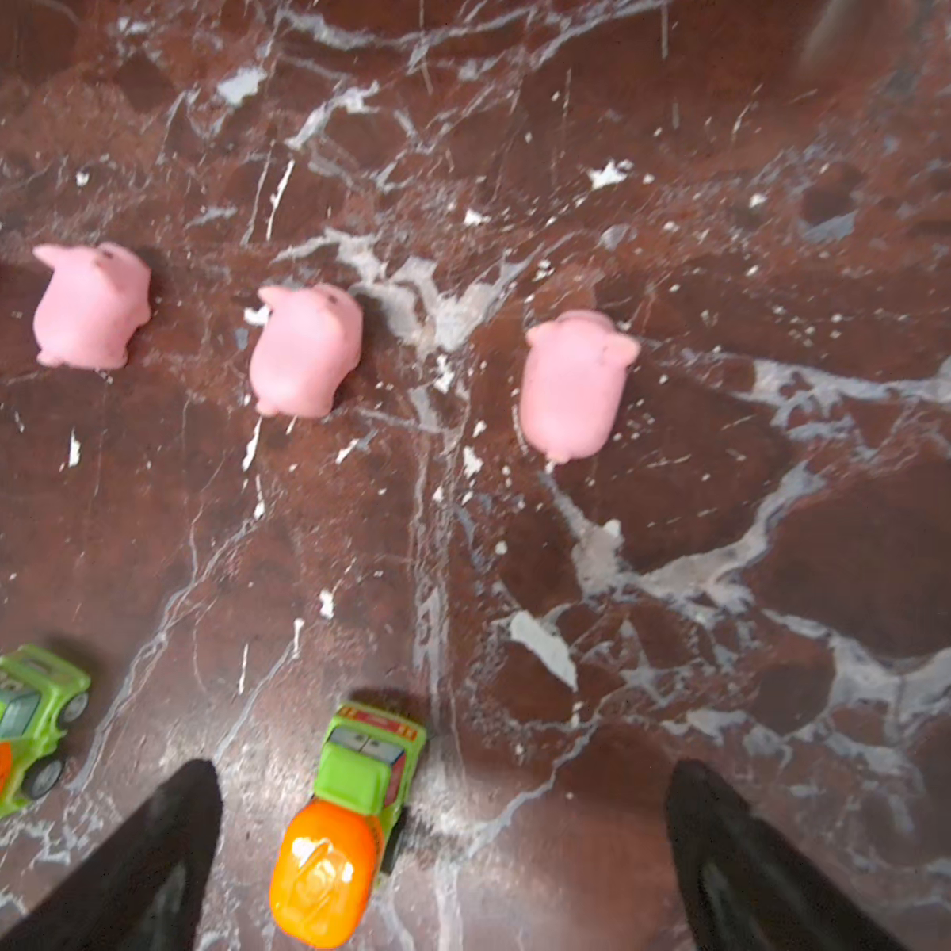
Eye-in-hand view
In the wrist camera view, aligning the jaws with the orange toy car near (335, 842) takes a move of 1 inch to the left and 2 inches down.
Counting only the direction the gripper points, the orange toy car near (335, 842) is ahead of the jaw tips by 1 inch.
